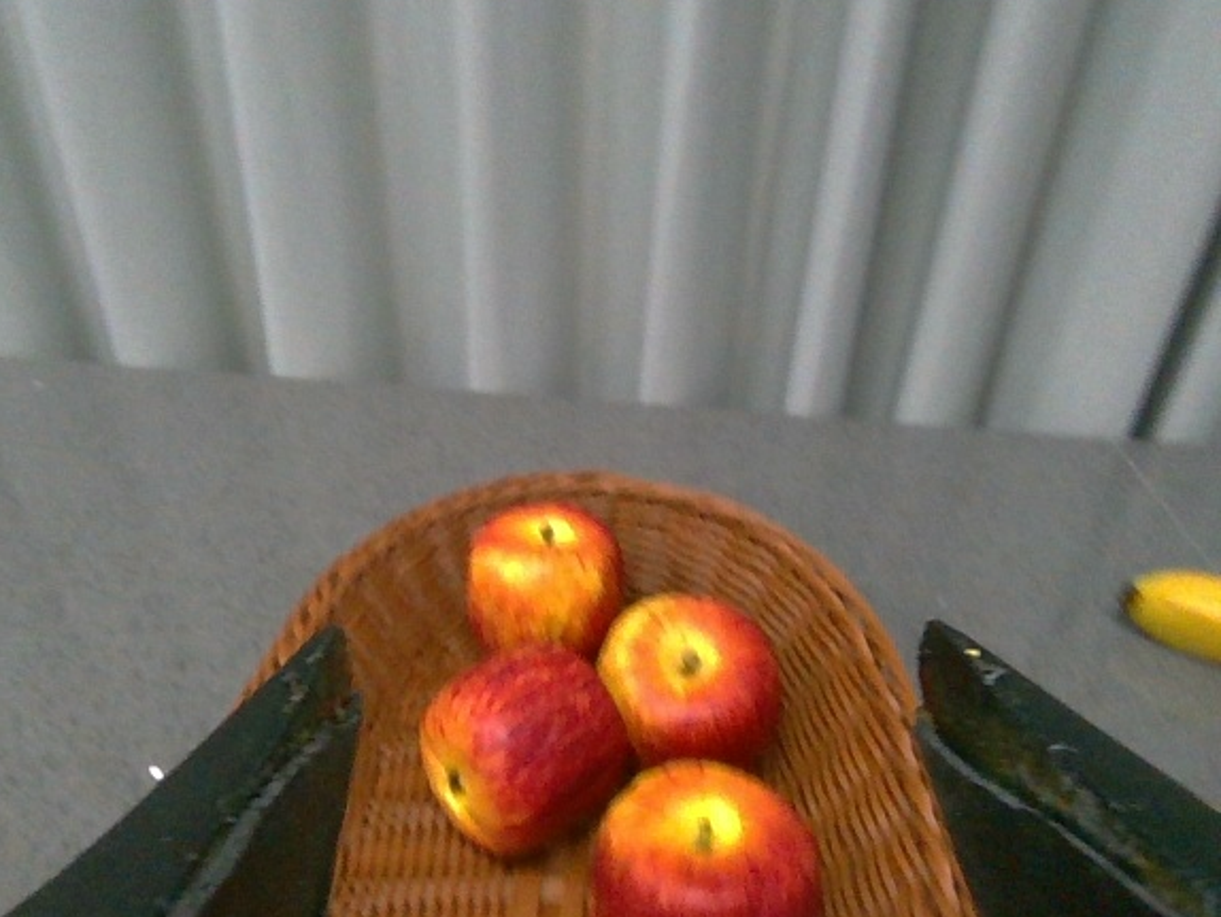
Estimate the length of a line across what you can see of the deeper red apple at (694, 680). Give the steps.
Real size ≈ 6.4 cm
Edges: (602, 678), (779, 682)
Size in pixels = √((779 - 602)² + (682 - 678)²) = 177 px
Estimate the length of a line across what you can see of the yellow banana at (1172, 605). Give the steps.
Real size ≈ 3.7 cm
Edges: (1172, 569), (1172, 645)
Size in pixels = 645 - 569 = 76 px
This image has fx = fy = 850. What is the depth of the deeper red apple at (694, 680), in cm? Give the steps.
Distance = focal length × real size / size in pixels = 850 × 6.4 / 177 = 30.7 cm
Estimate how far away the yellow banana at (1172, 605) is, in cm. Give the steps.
Distance = focal length × real size / size in pixels = 850 × 3.7 / 76 = 41.4 cm
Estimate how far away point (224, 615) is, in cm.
44.0
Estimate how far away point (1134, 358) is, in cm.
57.7
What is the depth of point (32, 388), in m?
0.685
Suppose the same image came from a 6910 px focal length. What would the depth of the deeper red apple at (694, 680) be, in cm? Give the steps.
Distance = focal length × real size / size in pixels = 6910 × 6.4 / 177 = 249.9 cm
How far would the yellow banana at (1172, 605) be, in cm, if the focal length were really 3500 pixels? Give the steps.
Distance = focal length × real size / size in pixels = 3500 × 3.7 / 76 = 170.4 cm
